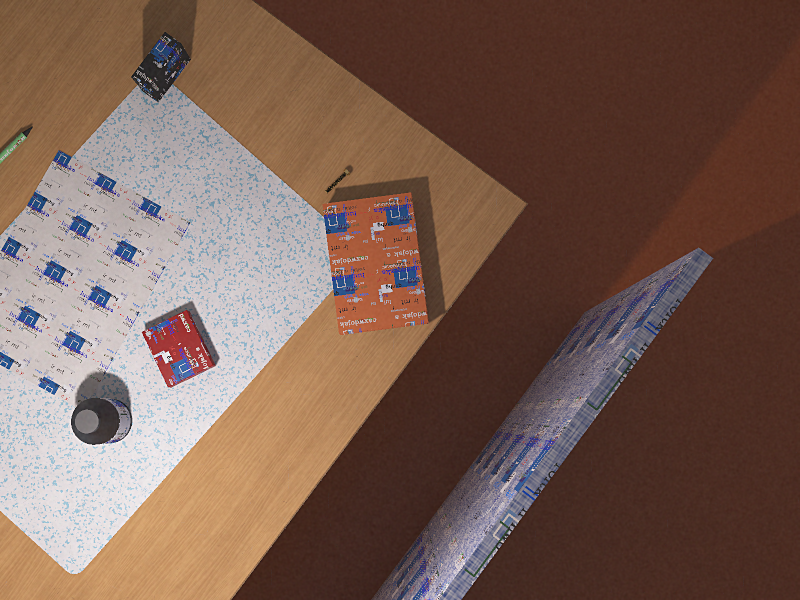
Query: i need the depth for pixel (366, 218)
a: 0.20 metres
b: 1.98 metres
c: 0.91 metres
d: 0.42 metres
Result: b
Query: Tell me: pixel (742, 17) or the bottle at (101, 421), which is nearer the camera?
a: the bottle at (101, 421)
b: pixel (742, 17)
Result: a
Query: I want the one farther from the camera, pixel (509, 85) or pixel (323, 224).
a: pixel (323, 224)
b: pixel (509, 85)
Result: b
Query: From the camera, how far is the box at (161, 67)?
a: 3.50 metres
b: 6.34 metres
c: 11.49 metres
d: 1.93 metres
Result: d
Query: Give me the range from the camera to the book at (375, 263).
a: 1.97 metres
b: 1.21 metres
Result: a
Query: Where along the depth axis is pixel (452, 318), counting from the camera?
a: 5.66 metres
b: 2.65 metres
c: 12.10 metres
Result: b
